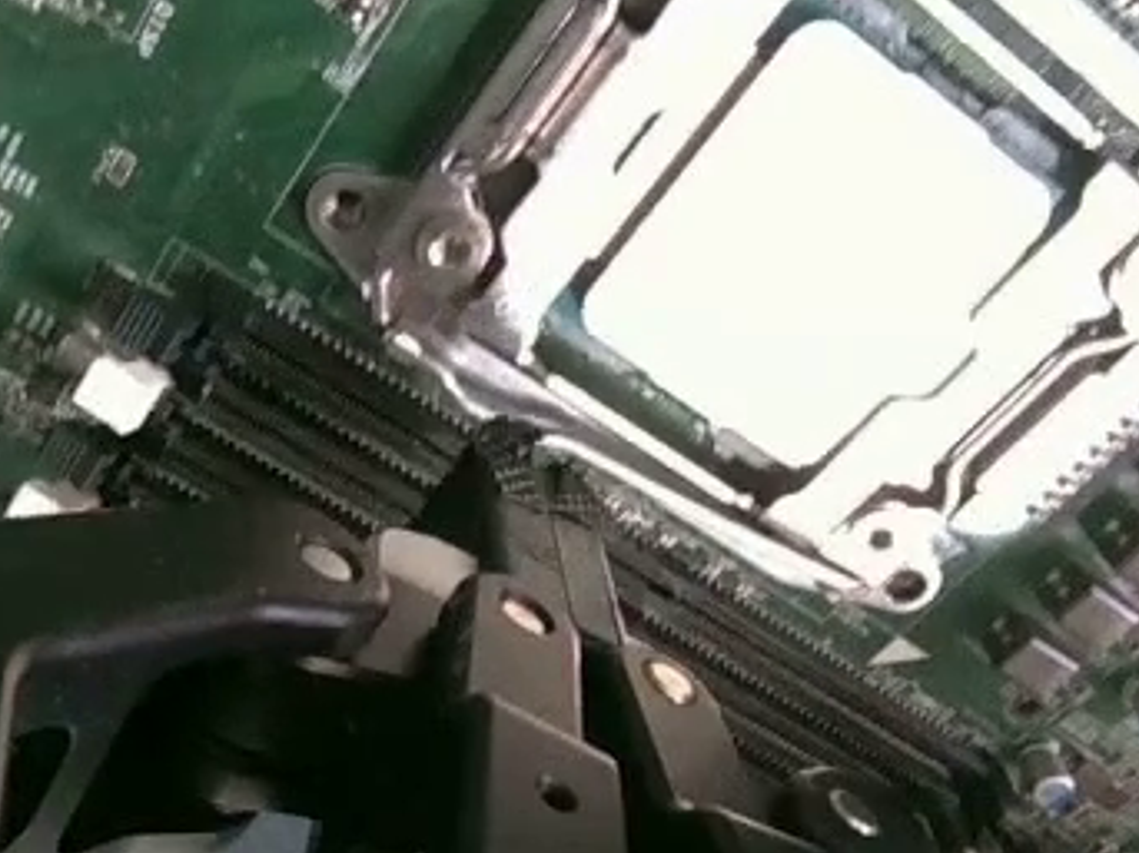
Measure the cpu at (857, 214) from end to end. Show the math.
Actual size ≈ 4.4 cm
Edge pixels: (705, 412), (946, 99)
Size in pixels = √((946 − 705)² + (412 − 99)²) = 395 px
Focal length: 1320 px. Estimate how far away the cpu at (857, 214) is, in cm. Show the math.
Distance from the camera = focal length × actual size / size in pixels = 1320 × 4.4 / 395 = 14.7 cm
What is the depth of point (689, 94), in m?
0.14
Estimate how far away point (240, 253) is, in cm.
16.4
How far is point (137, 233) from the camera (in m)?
0.16
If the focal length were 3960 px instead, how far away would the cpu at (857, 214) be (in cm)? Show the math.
Distance from the camera = focal length × actual size / size in pixels = 3960 × 4.4 / 395 = 44.1 cm
